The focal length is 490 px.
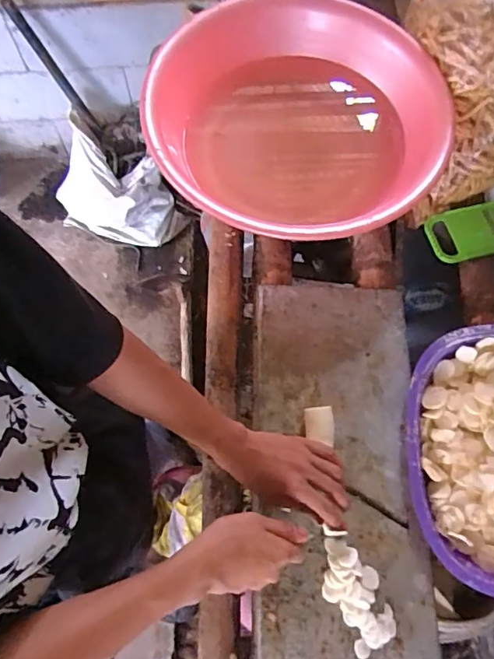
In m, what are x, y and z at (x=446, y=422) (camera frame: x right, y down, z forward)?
(0.249, 0.116, 0.625)

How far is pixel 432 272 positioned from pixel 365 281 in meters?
0.583

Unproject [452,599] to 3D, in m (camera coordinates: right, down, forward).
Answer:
(0.359, 0.474, 0.877)

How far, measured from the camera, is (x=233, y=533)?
1.601 ft

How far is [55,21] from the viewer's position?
4.317ft

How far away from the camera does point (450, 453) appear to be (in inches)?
24.00

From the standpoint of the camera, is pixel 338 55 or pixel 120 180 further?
pixel 120 180

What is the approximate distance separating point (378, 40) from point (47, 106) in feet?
3.978

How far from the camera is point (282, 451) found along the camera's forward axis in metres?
0.571

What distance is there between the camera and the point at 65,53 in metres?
1.399

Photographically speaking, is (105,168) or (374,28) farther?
(105,168)

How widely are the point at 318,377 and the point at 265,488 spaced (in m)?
0.168

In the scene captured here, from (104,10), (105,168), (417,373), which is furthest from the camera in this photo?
(105,168)

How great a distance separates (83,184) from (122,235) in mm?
209

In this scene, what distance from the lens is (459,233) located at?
0.748 metres

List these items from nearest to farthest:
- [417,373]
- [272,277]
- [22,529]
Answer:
[22,529], [417,373], [272,277]

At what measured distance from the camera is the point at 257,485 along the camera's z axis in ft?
1.828

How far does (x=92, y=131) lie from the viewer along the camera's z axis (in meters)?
1.505

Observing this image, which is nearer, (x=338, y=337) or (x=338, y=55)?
(x=338, y=337)

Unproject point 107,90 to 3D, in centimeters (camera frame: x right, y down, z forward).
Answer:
(-43.4, -74.1, 149.5)

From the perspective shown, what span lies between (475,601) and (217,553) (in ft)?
2.087

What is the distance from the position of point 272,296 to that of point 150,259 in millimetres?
1086

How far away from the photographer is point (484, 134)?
27.15 inches
